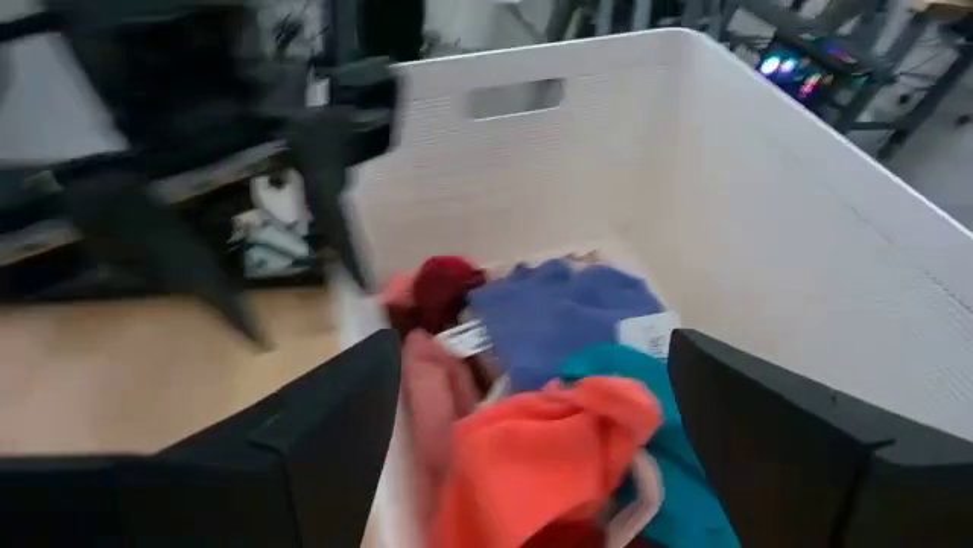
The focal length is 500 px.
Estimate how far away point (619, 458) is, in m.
0.212
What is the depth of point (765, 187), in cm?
33.8
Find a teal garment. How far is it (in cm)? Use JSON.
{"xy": [690, 524], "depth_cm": 22.5}
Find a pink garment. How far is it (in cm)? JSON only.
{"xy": [437, 379], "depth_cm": 29.0}
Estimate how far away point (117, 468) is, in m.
0.036
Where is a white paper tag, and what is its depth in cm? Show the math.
Location: (464, 340)
Opposite edges: (445, 348), (485, 333)
Size in the image = sqrt((485 - 445)^2 + (348 - 333)^2) = 43 px
Physical size ≈ 2.7 cm
Depth = focal length * physical size / size in the image = 500 * 2.7 / 43 = 31.4 cm
